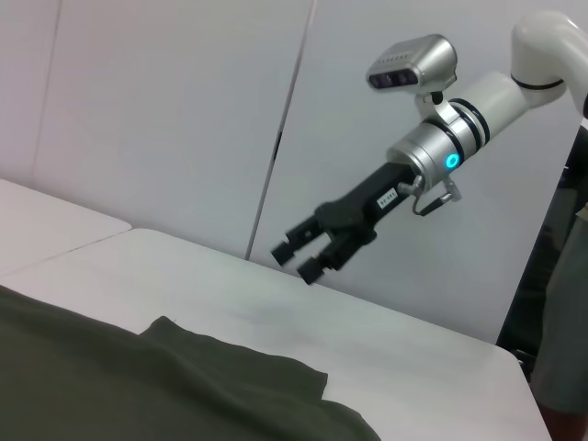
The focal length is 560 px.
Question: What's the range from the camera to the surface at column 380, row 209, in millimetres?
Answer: 534 mm or so.

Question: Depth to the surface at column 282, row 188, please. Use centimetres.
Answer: Roughly 82.2 cm from the viewpoint.

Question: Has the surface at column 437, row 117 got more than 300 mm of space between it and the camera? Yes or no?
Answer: yes

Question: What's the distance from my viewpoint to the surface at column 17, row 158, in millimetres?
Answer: 903 mm or so.

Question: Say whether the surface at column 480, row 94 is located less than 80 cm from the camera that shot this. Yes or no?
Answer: yes

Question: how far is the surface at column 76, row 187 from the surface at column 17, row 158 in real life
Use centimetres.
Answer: roughly 11.0 cm

